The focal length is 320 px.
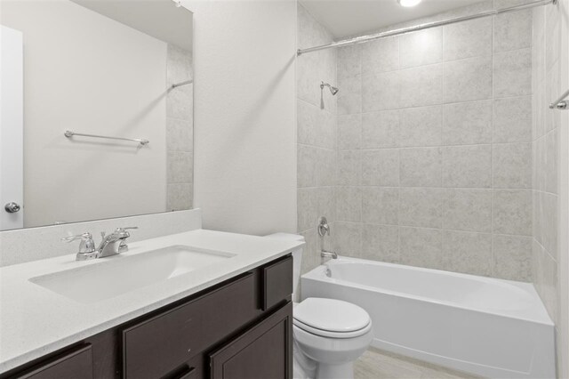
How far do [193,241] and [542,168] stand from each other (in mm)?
2053

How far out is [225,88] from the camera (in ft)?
5.65

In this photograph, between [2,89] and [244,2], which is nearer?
[2,89]

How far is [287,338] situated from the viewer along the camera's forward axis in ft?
3.91

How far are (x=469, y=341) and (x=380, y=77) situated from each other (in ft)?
7.01

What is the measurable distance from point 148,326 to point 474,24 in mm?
2940

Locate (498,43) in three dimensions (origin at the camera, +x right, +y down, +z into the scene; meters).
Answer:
(1.59, -1.09, 2.38)

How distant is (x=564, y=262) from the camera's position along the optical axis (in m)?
1.46

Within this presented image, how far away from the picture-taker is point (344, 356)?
164 cm

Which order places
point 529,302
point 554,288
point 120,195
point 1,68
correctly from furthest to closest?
point 529,302 > point 554,288 > point 120,195 > point 1,68

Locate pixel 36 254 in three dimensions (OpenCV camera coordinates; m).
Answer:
(-0.77, 0.20, 0.99)

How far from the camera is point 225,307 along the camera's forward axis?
89cm

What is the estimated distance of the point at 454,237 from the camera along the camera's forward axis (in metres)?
2.57

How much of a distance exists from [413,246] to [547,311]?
1001 millimetres

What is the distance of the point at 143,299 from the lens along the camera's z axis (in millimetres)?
692

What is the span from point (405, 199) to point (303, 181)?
0.95m

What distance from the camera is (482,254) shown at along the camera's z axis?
8.11 feet

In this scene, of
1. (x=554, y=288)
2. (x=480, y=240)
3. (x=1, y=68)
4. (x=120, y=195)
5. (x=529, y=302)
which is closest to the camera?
(x=1, y=68)

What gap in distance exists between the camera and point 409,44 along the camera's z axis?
2.70 m

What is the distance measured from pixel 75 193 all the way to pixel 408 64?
2.63 metres

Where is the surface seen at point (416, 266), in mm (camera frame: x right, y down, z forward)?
(1126, 656, 2723)

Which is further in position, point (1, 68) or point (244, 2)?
point (244, 2)

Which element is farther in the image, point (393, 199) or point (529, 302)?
point (393, 199)
